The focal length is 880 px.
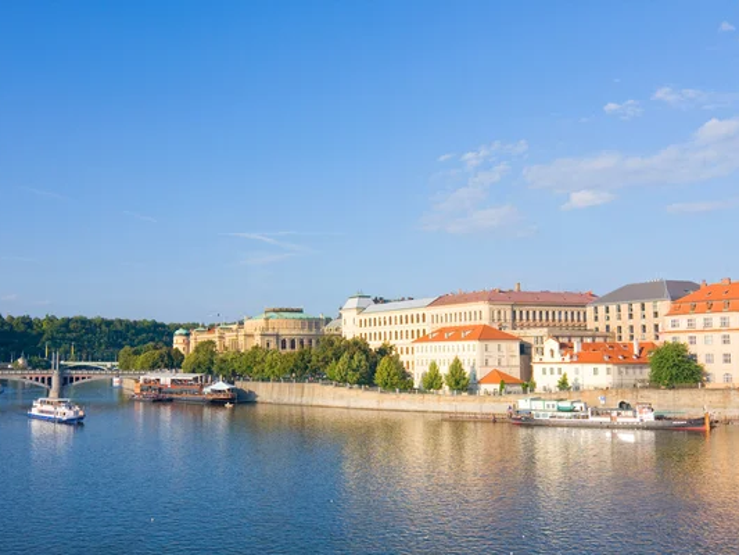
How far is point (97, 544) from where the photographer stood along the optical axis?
1834 inches

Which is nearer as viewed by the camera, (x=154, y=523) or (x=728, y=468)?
(x=154, y=523)

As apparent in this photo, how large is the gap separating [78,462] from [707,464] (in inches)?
2020

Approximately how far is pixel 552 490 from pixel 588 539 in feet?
39.9

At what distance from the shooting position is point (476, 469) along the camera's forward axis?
222ft

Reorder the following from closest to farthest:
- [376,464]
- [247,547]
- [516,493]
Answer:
[247,547], [516,493], [376,464]

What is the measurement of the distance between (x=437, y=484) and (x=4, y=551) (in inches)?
1127

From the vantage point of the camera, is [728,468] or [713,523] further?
[728,468]

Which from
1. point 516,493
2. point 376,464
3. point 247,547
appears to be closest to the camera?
point 247,547

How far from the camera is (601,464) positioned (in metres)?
70.0

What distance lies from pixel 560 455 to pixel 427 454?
1126 centimetres

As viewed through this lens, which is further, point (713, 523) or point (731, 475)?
point (731, 475)

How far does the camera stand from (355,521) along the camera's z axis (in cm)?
5156

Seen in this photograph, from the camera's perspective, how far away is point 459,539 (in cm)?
4642

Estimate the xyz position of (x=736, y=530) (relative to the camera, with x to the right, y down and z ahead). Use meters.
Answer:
(19.67, 13.55, 47.51)

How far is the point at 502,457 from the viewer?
74.2 meters

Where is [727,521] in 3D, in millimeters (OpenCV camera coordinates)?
(19994, 13609, 49610)

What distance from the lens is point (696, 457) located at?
72043 millimetres

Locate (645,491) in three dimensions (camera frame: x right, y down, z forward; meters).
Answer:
(18.06, 14.03, 58.06)

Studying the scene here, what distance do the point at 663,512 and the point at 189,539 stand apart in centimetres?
2738

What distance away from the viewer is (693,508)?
174 ft

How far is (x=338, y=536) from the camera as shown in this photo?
4820cm

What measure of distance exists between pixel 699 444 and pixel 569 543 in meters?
39.4
